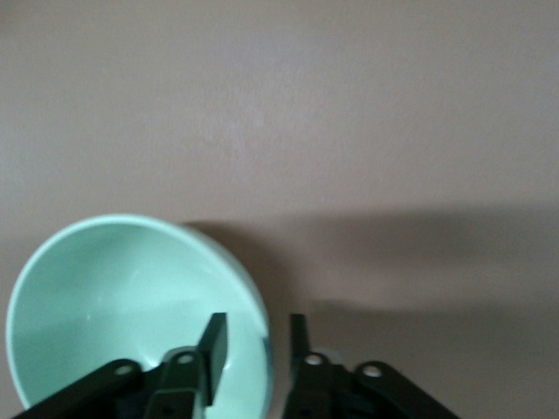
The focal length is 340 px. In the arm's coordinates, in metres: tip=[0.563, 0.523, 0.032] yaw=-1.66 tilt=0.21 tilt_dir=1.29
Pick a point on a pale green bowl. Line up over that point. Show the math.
Pale green bowl: pixel (117, 287)
Where the gripper would land: (259, 333)
Offset right in the image: about -0.094 m
Offset up in the image: about 0.011 m
Image right, in the arm's axes = (cos(yaw), sin(yaw)) = (cos(-1.66), sin(-1.66)) = (-0.089, -0.996)
Image up, in the arm's axes = (-sin(yaw), cos(yaw)) = (0.996, -0.089)
Move = offset right * image right + offset up * image up = -0.094 * (-0.089, -0.996) + 0.011 * (0.996, -0.089) = (0.019, 0.093) m
New position = tip + move = (0.563, 0.523) + (0.019, 0.093) = (0.582, 0.616) m
Distance to move = sqrt(0.019^2 + 0.093^2) = 0.095 m
Lined up before moving (within 0.02 m)? 0.095 >= 0.02, so no
